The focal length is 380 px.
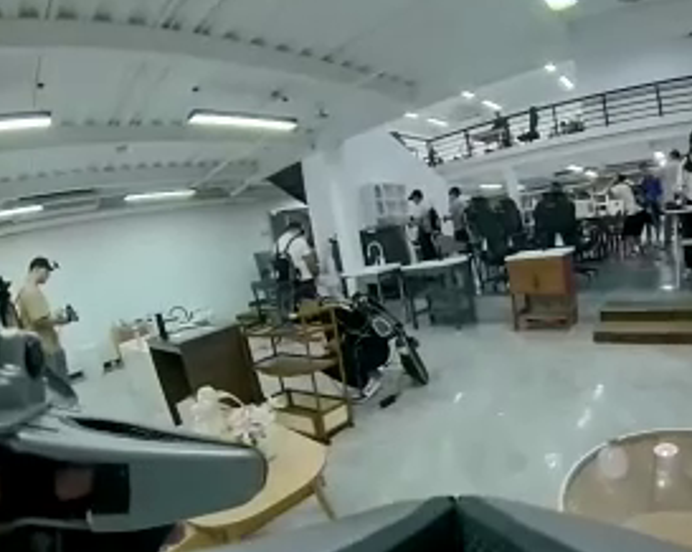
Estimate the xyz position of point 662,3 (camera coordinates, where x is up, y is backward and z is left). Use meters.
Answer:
(2.445, -2.157, -2.459)

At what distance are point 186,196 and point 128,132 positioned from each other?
1.906m

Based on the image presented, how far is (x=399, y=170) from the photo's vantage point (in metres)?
5.718

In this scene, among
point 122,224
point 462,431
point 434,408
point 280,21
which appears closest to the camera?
point 462,431

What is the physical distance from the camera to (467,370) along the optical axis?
2.777m

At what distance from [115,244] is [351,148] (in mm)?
3686

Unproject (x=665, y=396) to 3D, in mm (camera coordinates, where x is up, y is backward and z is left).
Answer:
(-667, -1559, -1725)

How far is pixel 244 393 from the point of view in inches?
101.45

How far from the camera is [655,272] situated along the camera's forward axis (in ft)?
11.141

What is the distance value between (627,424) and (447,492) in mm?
987

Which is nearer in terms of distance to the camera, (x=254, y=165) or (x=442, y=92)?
(x=442, y=92)

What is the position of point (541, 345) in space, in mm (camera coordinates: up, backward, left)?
(-593, -2913, -1631)

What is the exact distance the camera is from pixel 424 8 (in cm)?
268.9

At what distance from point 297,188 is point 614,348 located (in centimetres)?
512.4

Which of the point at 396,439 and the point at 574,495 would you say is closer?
the point at 574,495

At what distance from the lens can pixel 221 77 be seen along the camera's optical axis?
3.504 meters

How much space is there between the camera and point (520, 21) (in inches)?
109.46

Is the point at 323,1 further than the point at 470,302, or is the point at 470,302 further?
the point at 470,302

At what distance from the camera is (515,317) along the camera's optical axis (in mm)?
3547

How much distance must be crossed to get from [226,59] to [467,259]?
10.056ft

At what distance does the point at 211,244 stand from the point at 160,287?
978 mm

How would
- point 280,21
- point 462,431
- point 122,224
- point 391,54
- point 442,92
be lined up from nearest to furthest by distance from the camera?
point 462,431
point 280,21
point 391,54
point 442,92
point 122,224

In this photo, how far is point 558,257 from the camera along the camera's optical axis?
302.6 cm
